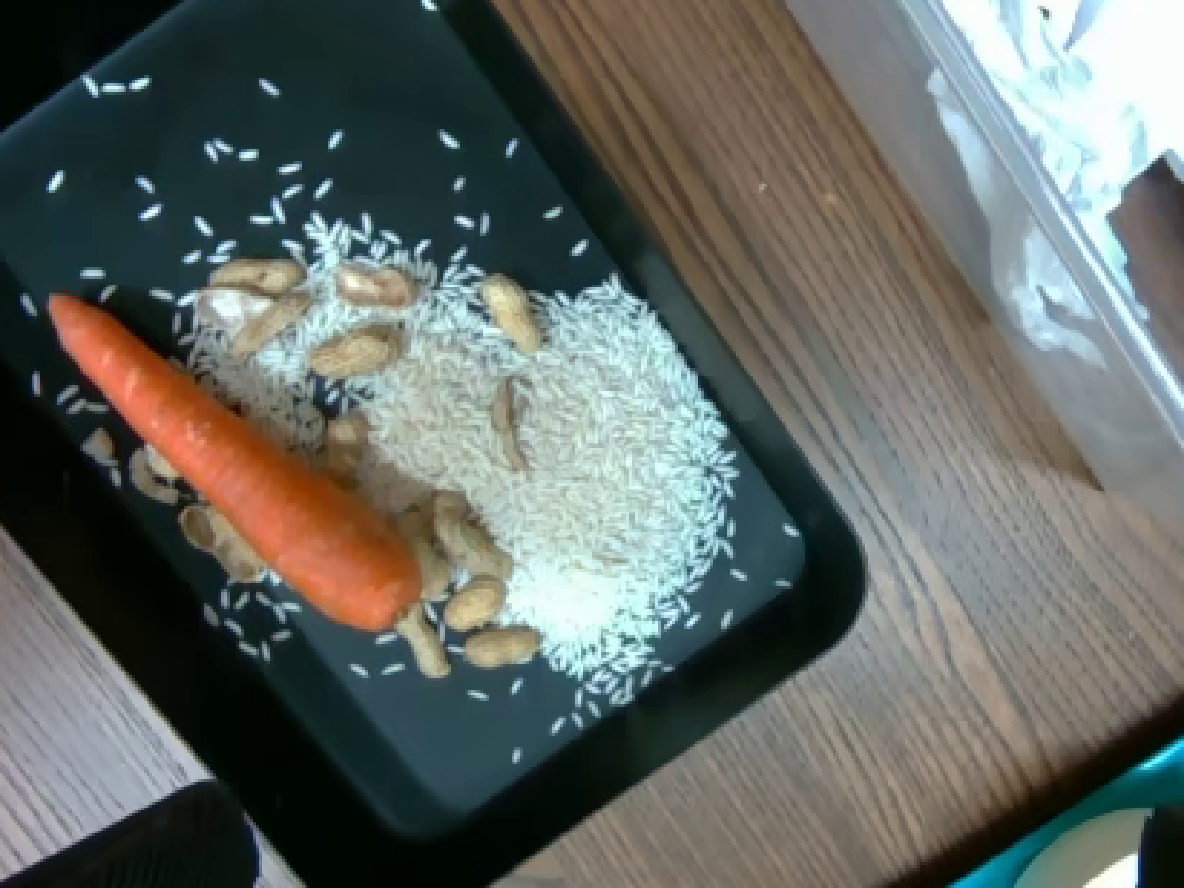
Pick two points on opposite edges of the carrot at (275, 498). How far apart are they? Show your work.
Physical size ≈ 13.5 cm
Endpoints: (51, 299), (401, 610)
Apparent size = √((401 − 51)² + (610 − 299)²) = 468 px
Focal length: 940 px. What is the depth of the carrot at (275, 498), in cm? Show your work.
Distance from the camera = focal length × physical size / apparent size = 940 × 13.5 / 468 = 27.1 cm
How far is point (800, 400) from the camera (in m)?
0.298
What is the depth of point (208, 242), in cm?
27.5
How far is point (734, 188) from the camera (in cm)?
28.8
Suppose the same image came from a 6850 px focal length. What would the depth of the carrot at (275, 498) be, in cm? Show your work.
Distance from the camera = focal length × physical size / apparent size = 6850 × 13.5 / 468 = 197.6 cm
